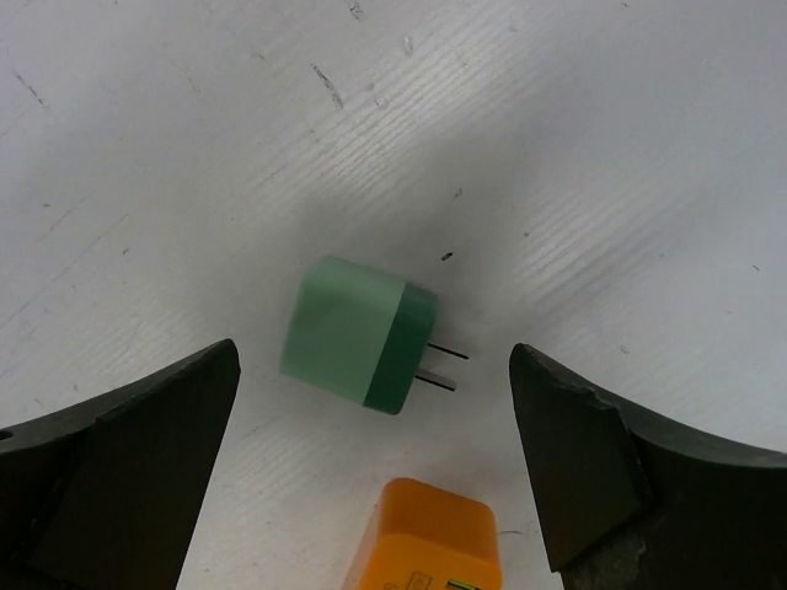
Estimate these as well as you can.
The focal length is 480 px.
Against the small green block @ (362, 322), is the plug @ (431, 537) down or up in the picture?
down

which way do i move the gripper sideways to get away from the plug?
left

